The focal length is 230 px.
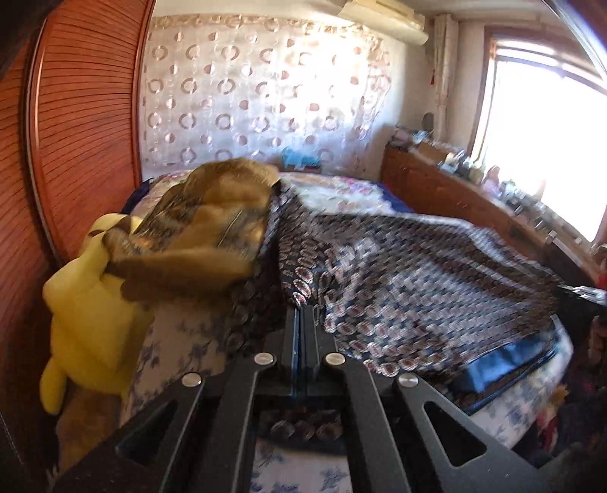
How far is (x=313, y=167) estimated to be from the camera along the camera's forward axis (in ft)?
6.317

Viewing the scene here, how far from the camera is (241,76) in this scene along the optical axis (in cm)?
146.0

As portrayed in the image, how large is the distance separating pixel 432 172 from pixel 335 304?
5.997 ft

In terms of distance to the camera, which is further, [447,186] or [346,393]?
[447,186]

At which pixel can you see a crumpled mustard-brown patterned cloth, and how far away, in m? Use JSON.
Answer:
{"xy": [205, 228], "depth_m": 0.249}

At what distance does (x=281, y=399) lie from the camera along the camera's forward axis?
2.51 inches

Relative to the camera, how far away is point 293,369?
74mm

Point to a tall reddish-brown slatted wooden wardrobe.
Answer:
(80,129)

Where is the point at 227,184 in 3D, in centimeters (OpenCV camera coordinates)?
(-11.0, -10.3, 32.9)

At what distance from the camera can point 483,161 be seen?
1.484 meters

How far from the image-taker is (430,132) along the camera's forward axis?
1.868 m

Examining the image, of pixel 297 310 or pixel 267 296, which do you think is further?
pixel 267 296

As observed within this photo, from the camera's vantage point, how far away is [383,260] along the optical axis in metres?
0.307

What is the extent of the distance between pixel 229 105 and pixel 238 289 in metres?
1.943

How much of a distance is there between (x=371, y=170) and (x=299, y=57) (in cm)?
133.7

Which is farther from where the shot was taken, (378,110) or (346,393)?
(378,110)

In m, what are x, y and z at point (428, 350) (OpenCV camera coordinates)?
(0.125, 0.097, 0.191)

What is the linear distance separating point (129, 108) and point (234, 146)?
117.6 centimetres

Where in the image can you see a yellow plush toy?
(87, 307)

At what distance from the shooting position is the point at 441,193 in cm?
151.5
